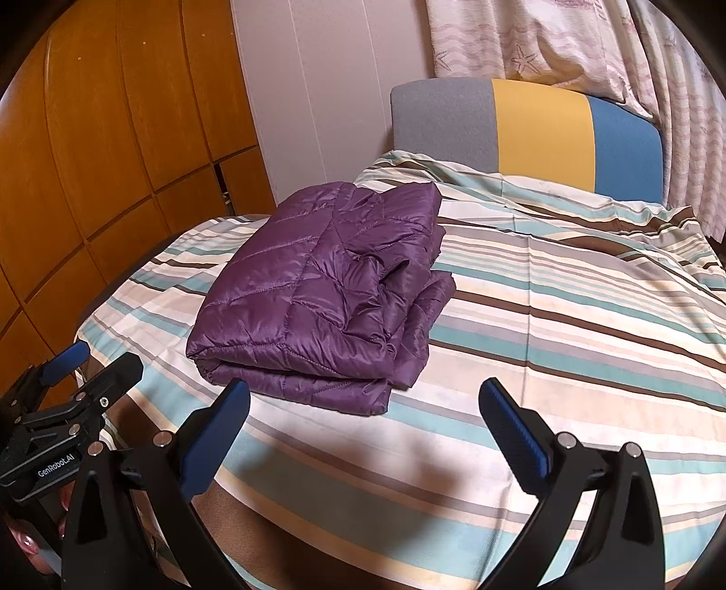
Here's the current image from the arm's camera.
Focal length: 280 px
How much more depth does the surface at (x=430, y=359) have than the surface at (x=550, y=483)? About 19.8 cm.
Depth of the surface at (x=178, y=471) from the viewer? About 5.2 cm.
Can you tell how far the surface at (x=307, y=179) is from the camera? About 148.3 cm.
